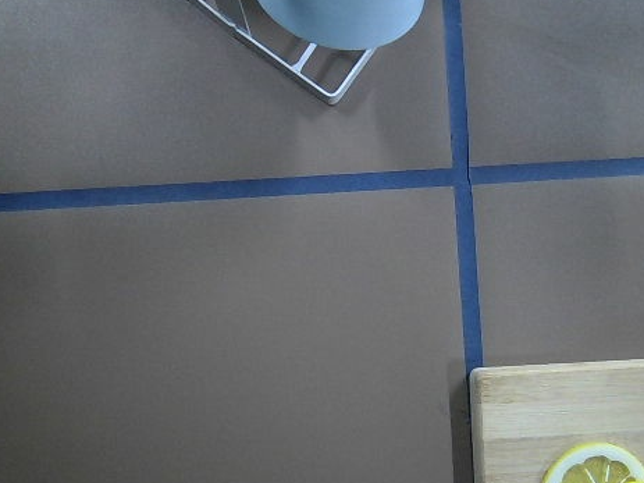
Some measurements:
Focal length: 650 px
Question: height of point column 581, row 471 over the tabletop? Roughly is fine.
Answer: It's 0.02 m up.

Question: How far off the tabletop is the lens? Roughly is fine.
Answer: The camera is at 0.35 m.

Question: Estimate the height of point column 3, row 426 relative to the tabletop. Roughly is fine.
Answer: It's 0.00 m up.

